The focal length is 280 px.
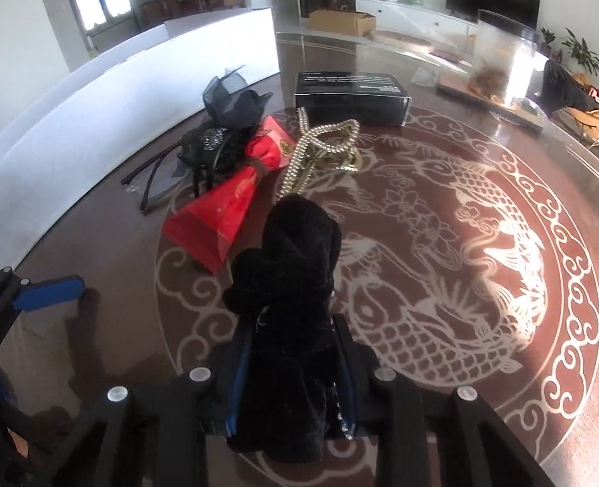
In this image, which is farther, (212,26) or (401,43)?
(401,43)

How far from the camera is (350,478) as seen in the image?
0.093 m

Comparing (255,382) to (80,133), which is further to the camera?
(80,133)

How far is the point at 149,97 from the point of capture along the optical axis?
0.743 ft

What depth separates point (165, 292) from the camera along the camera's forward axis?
0.512ft

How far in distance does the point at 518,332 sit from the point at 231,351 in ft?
0.525

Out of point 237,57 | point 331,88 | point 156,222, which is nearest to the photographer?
point 156,222

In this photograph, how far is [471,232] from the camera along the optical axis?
0.164 meters

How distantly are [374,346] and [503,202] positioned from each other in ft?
0.524

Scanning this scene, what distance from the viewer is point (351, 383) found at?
0.250 ft

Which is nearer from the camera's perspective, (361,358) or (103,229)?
(361,358)

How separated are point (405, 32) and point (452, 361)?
9.753 feet

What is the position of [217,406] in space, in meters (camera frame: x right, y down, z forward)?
(-0.022, 0.045, 0.065)

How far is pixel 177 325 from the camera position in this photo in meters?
0.144

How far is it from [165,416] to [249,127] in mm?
187

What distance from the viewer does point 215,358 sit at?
0.280 feet

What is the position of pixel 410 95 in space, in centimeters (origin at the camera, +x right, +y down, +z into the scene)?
(13.4, -17.7, 27.9)

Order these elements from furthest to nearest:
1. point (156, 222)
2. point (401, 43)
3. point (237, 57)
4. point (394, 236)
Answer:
point (401, 43), point (237, 57), point (156, 222), point (394, 236)

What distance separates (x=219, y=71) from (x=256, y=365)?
31.2 cm

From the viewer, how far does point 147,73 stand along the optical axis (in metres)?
0.208

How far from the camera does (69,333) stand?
14.1 centimetres

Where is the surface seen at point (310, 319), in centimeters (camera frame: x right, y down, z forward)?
(0.4, 2.6, 9.4)

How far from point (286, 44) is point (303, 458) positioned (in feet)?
1.908
